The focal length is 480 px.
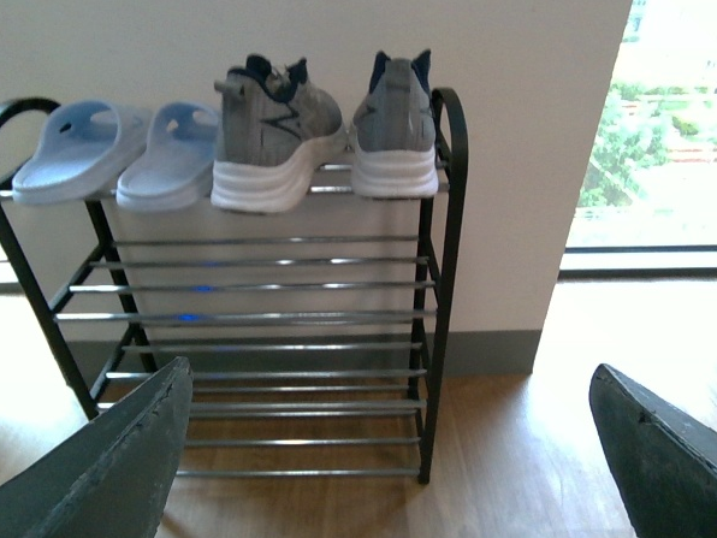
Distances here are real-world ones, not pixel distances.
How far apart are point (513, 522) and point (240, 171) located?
0.628m

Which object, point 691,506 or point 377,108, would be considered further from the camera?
point 377,108

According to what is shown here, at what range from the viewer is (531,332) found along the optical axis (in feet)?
2.853

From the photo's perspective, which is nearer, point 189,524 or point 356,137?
point 356,137

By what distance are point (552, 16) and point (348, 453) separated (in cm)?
68.2

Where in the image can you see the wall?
(124, 34)

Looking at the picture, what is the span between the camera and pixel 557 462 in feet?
2.560

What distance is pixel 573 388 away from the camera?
912mm

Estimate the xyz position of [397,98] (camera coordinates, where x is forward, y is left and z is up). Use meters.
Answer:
(0.408, -0.033, 0.146)

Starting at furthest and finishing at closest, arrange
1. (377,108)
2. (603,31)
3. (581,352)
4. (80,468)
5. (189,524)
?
1. (581,352)
2. (189,524)
3. (603,31)
4. (377,108)
5. (80,468)

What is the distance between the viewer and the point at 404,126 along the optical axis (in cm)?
41.5

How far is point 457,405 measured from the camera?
0.878 metres

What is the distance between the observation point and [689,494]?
7.3cm

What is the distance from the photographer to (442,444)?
80.9 centimetres

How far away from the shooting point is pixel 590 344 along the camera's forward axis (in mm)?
1017

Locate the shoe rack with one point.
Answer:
(439, 216)

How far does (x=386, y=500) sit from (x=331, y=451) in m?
0.119

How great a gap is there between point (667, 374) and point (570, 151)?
58.2 cm

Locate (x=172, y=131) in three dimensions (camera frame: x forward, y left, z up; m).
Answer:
(0.480, 0.188, 0.139)
